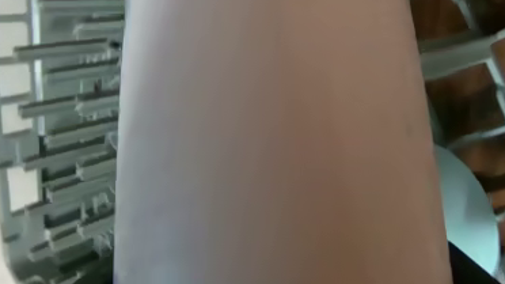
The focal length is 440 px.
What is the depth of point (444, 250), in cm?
7.4
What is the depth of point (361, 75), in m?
0.075
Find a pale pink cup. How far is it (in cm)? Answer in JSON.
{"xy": [283, 108], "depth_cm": 7.0}
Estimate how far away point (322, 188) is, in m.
0.067
